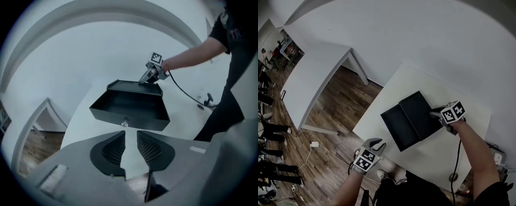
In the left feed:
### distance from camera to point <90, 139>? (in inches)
2.3 in

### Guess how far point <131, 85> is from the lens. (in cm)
29.2 cm

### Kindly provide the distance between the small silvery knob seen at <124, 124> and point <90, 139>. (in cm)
11.1 cm

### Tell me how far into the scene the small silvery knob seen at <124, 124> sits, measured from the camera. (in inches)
6.4 in

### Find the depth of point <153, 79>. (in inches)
13.9 in

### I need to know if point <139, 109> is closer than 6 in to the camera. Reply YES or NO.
NO

